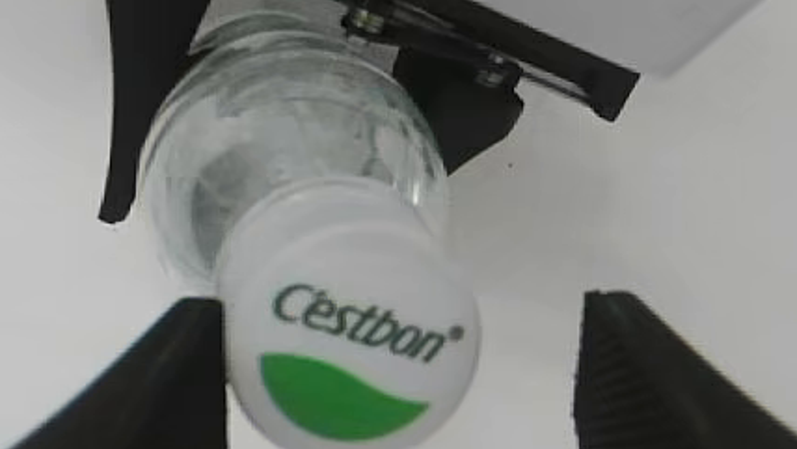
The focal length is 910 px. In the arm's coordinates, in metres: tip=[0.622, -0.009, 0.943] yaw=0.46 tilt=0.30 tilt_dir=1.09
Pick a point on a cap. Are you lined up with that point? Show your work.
Cap: pixel (347, 317)
Going straight down, the gripper lands at: (409, 363)
Gap right in the picture ≈ -0.011 m
Gap up in the picture ≈ 0.016 m
Picture right, in the arm's axes = (cos(yaw), sin(yaw)) = (cos(0.46), sin(0.46)) = (0.896, 0.444)
Picture up, in the arm's axes = (-sin(yaw), cos(yaw)) = (-0.444, 0.896)
Move = gap right × picture right + gap up × picture up = -0.011 × (0.896, 0.444) + 0.016 × (-0.444, 0.896) = (-0.017, 0.009) m
New position = tip + move = (0.622, -0.009) + (-0.017, 0.009) = (0.605, 0.000) m
Distance to move = √((-0.017)² + 0.009²) = 0.019 m
Lined up (within 0.02 m)? 0.019 < 0.02, so yes
